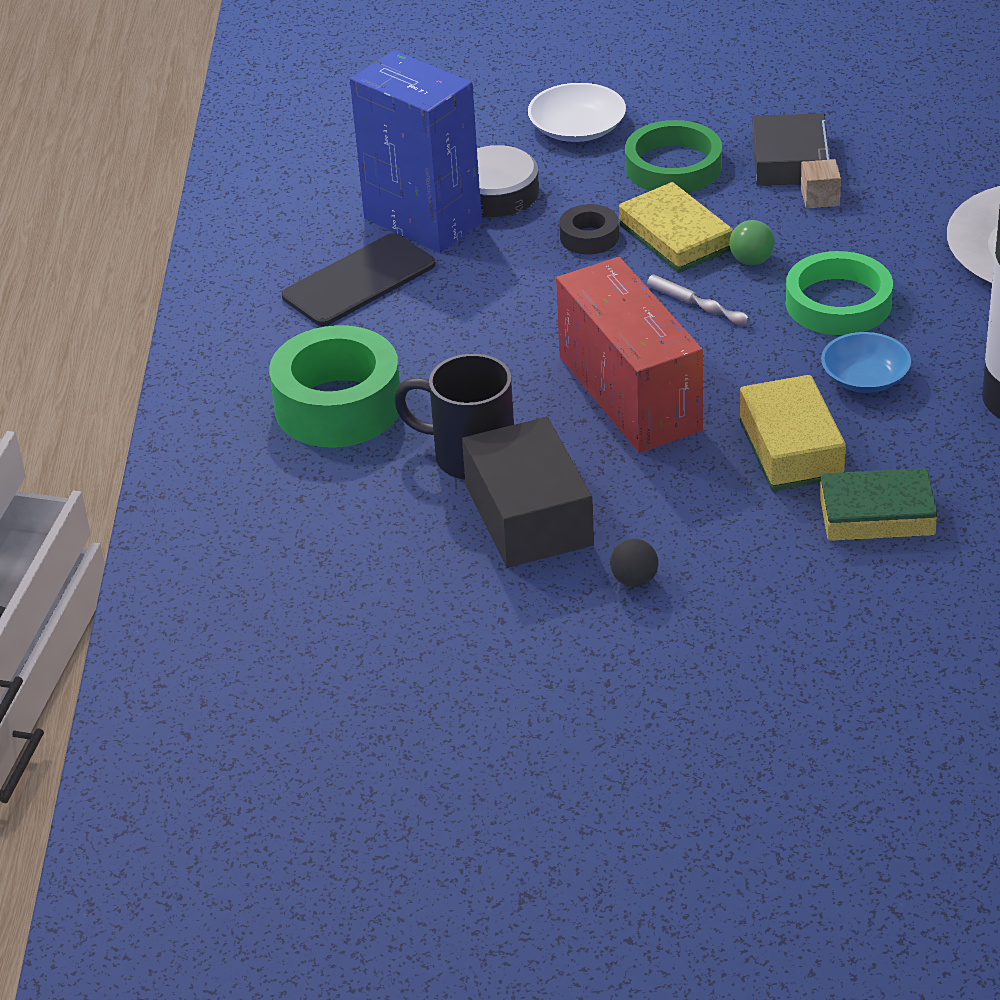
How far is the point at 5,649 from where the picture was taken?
308.2 cm

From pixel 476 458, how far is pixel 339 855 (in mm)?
405

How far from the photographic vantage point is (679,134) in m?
2.611

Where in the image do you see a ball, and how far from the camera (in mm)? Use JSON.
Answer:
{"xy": [752, 242], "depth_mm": 2430}

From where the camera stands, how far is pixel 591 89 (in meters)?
2.675

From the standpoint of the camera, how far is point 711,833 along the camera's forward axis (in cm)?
192.6

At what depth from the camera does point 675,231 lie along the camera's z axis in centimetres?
246.4

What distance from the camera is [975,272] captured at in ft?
7.908

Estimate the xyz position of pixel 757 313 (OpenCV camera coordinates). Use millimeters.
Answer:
(240, -174, 2404)

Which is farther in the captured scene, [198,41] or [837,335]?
[198,41]

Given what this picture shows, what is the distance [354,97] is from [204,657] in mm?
633

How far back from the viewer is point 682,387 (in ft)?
7.334

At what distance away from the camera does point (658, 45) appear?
2.768 meters

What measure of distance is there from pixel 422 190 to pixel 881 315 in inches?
17.81

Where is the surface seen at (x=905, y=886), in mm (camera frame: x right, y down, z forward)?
(295, 281, 1879)

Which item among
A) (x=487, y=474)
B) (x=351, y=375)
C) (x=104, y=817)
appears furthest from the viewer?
(x=351, y=375)

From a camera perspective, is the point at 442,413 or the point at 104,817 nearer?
the point at 104,817

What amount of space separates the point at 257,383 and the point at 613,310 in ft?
1.119
